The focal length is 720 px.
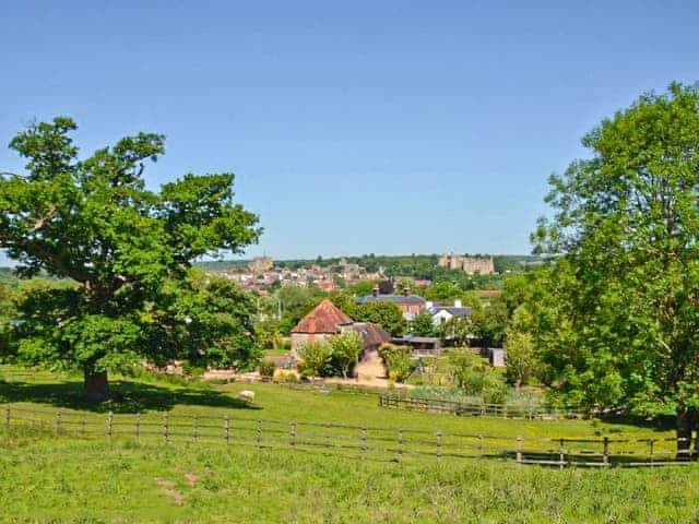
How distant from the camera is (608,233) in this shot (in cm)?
2427

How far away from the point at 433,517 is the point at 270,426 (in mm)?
17286

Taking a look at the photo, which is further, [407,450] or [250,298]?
[250,298]

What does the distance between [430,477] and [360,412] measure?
21657 mm

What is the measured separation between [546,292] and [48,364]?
74.2ft

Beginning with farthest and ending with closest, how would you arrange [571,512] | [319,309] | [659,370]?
[319,309]
[659,370]
[571,512]

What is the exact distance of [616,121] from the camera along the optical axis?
26.5 meters

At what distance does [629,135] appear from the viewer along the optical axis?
25.5 metres

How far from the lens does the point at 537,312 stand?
2591cm

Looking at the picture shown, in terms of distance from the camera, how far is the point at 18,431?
2722cm

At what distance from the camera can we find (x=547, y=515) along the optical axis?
1784cm

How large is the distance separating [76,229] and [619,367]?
77.9 ft

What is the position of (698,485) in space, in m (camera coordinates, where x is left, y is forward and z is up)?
(-10.25, 21.02, -6.56)

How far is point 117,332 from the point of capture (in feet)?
109

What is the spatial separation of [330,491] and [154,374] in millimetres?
35950

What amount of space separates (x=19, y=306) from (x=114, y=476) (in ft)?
62.3

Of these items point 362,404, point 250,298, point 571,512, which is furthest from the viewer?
point 250,298

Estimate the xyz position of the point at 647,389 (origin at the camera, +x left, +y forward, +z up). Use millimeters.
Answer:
(-9734, 23406, -4161)

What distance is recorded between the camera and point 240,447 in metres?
27.5

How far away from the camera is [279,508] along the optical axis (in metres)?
18.4

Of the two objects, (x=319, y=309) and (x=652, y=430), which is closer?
(x=652, y=430)

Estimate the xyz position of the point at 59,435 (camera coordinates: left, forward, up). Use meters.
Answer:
(11.17, 27.58, -6.67)

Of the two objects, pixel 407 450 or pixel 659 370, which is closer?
pixel 659 370
